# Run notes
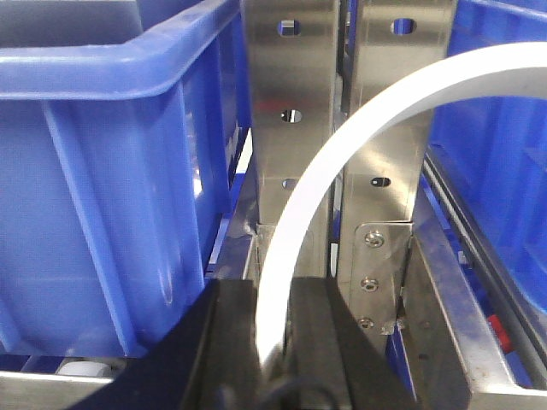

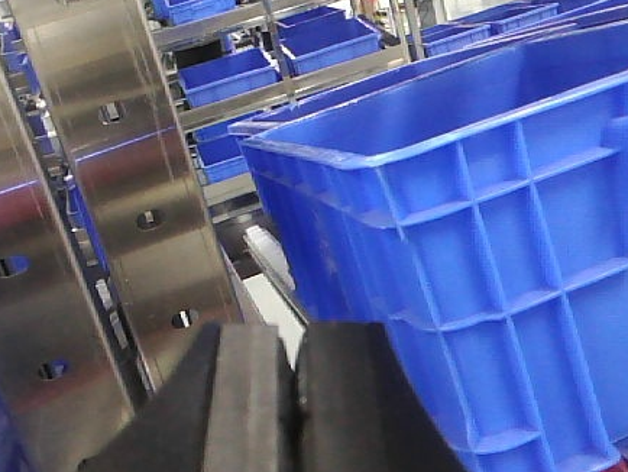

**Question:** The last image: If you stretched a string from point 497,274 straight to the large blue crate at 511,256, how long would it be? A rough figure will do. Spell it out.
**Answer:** one centimetre

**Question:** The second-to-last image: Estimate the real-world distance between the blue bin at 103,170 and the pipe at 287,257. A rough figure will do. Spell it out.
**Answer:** twelve centimetres

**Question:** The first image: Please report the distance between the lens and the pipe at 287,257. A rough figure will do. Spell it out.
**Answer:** eleven centimetres

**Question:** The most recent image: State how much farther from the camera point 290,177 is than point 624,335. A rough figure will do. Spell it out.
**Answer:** fourteen centimetres

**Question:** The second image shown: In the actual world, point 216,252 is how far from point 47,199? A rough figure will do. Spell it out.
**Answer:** eight centimetres

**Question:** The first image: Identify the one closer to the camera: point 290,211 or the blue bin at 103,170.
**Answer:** point 290,211

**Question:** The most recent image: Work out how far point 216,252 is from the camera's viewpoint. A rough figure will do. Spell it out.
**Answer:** thirty-two centimetres

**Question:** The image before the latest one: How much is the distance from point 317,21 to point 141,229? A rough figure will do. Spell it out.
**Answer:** fourteen centimetres

